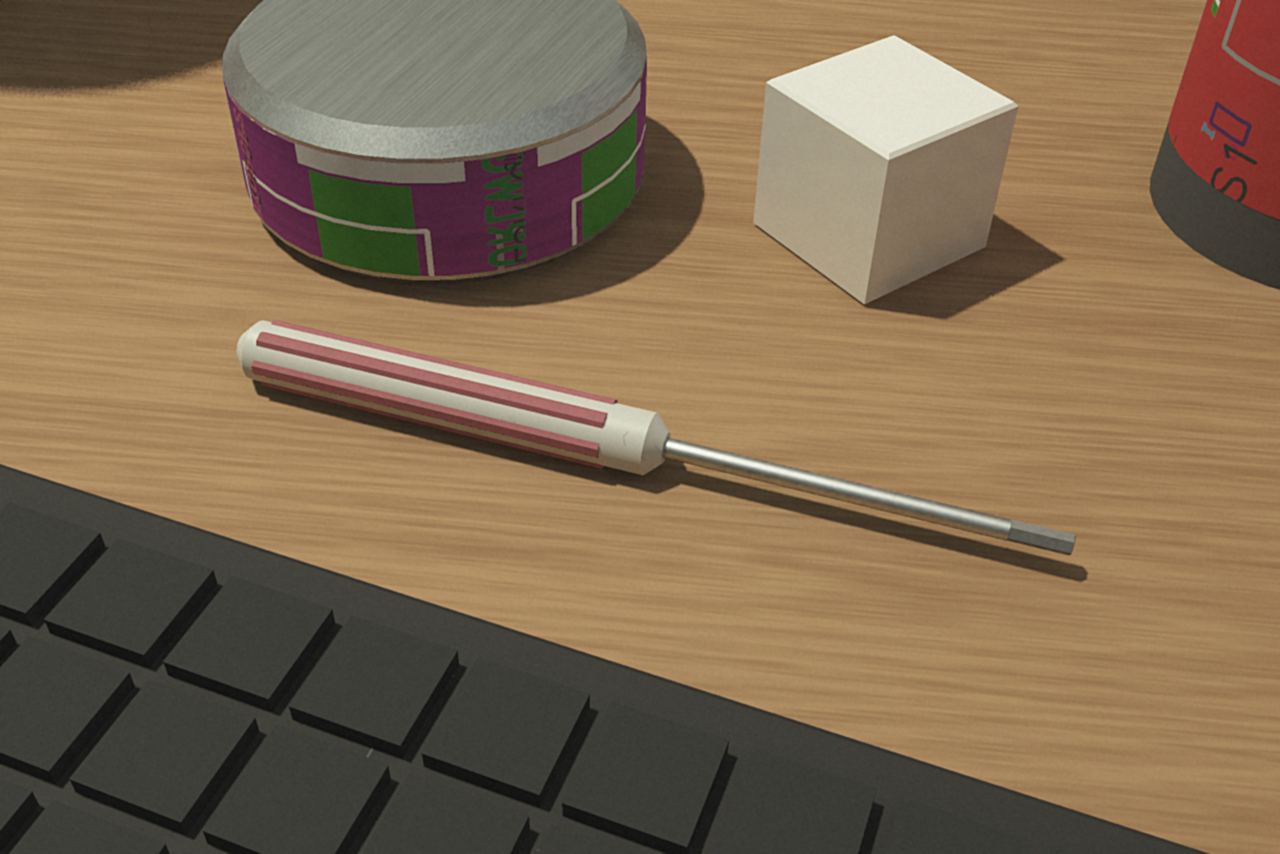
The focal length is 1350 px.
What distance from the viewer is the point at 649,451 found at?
0.22 meters

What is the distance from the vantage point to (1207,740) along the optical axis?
191 mm

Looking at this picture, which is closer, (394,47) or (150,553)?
(150,553)

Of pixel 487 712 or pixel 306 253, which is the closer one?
pixel 487 712

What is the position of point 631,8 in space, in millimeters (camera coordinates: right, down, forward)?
(-2, -111, 356)

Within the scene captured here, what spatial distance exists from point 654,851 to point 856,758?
0.03m

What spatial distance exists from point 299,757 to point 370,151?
4.66 inches

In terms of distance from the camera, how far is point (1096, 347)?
0.26 metres

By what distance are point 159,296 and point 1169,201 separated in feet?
0.68

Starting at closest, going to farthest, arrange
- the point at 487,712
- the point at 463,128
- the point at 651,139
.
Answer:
the point at 487,712, the point at 463,128, the point at 651,139

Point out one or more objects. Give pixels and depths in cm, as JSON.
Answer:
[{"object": "cube", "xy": [881, 165], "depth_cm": 24.3}]

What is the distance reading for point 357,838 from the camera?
0.16m

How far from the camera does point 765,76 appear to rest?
33.1cm

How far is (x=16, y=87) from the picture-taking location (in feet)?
1.05

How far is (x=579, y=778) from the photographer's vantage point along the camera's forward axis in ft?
0.54

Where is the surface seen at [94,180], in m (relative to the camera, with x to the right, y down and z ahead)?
(-0.118, -0.053, 0.291)

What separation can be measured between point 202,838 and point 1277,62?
223 millimetres

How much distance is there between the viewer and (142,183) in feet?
0.95
